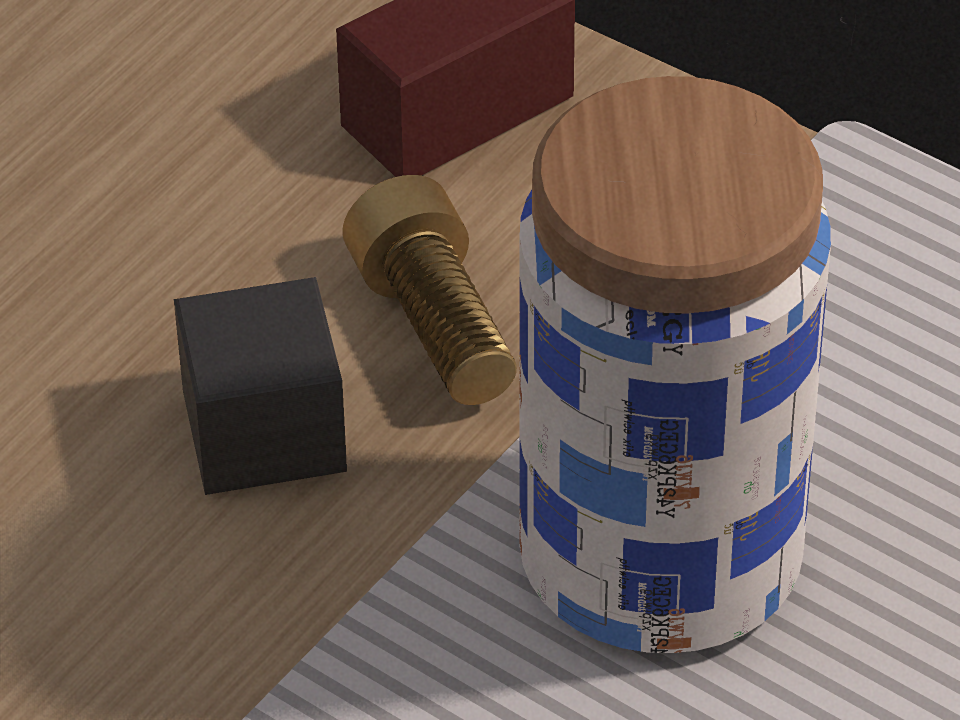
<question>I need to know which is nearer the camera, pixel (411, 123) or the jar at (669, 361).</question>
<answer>The jar at (669, 361).</answer>
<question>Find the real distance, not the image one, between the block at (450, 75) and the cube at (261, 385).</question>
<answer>13 centimetres.</answer>
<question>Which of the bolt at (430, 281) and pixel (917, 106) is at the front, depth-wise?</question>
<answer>The bolt at (430, 281).</answer>
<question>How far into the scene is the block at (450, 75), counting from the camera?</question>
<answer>100 centimetres.</answer>
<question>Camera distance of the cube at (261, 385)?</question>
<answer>92 centimetres.</answer>
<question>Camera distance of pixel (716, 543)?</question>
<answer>87 centimetres.</answer>
